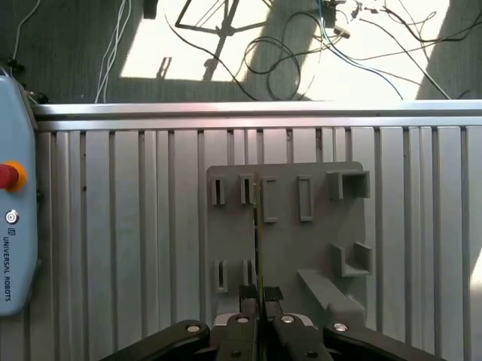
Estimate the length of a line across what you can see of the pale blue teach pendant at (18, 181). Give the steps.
Actual size ≈ 28.3 cm
Edge pixels: (18, 83), (18, 312)
Size in the image = 312 - 83 = 229 px
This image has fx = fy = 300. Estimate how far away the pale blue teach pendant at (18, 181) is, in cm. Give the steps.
Distance from the camera = focal length × actual size / size in the image = 300 × 28.3 / 229 = 37.1 cm
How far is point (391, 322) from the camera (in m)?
0.397
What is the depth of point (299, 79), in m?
1.253
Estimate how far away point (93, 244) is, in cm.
39.5
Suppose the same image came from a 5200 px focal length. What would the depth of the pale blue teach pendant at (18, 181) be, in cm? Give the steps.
Distance from the camera = focal length × actual size / size in the image = 5200 × 28.3 / 229 = 642.6 cm
